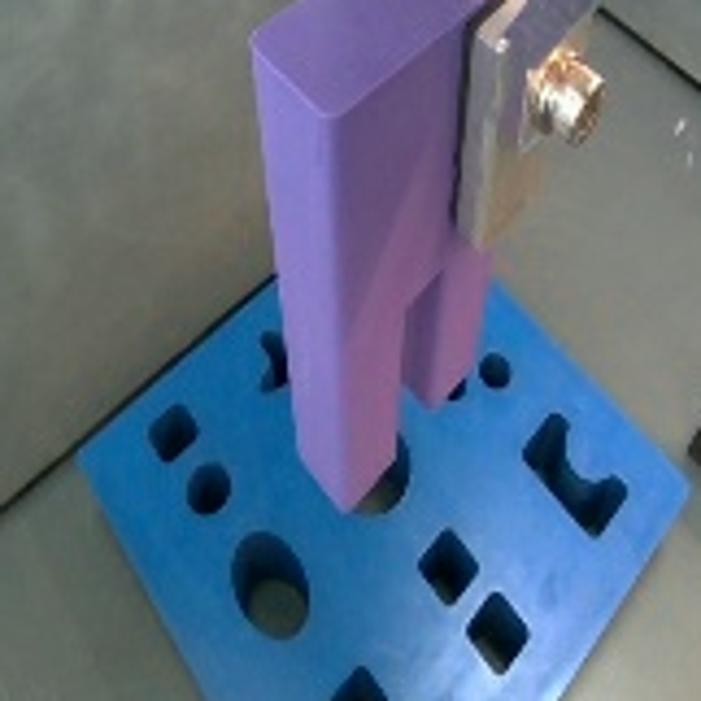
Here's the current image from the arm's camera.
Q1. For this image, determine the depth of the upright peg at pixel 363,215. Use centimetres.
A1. about 12.3 cm

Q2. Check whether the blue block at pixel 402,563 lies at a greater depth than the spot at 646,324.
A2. nope

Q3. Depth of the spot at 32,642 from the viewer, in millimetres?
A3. about 380 mm

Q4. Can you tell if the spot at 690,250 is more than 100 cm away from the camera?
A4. nope

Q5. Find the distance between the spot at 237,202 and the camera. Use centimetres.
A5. about 40.3 cm

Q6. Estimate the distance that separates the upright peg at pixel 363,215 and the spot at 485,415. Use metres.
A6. about 0.262 m

